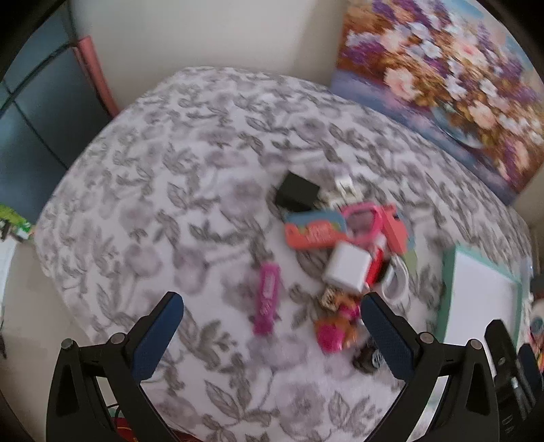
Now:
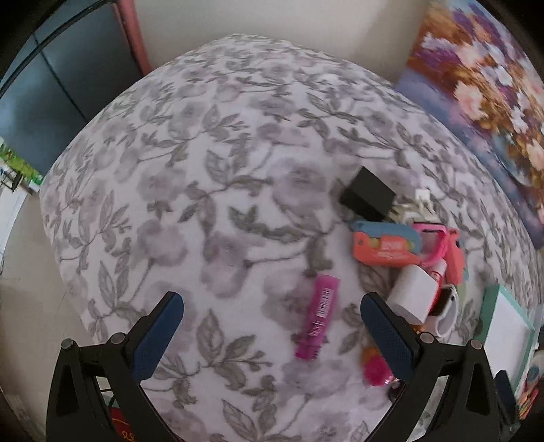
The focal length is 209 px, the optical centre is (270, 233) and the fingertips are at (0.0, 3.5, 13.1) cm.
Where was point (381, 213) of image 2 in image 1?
[308, 205]
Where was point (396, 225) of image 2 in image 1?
[321, 213]
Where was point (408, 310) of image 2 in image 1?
[341, 281]
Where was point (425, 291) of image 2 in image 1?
[356, 262]
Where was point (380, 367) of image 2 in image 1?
[334, 337]
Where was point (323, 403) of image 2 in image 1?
[290, 375]
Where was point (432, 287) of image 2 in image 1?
[364, 258]
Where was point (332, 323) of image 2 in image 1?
[281, 303]
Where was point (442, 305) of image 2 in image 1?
[383, 272]
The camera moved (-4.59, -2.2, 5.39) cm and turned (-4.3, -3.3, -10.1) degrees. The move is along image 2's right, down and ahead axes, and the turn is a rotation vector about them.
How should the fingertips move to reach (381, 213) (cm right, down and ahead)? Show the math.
Same point in image 1: (308, 205)
Lens distortion: too large to triangulate
Depth by eye ≈ 18.9 cm
Right of the camera ≈ 11.2 cm
Down from the camera ≈ -2.0 cm
From the fingertips = (right, down, depth) - fingertips = (11.2, -2.0, 18.9) - (0.0, 3.5, 13.1) = (11.2, -5.5, 5.8) cm
Would the fingertips close on that exact spot? no
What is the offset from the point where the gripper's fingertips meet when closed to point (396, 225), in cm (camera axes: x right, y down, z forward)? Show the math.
Same point in image 1: (321, 213)
Lens distortion: too large to triangulate
Depth by eye ≈ 17.5 cm
Right of the camera ≈ 12.1 cm
Down from the camera ≈ -0.7 cm
From the fingertips = (right, down, depth) - fingertips = (12.1, -0.7, 17.5) - (0.0, 3.5, 13.1) = (12.1, -4.2, 4.4) cm
Would the fingertips close on that exact spot? no
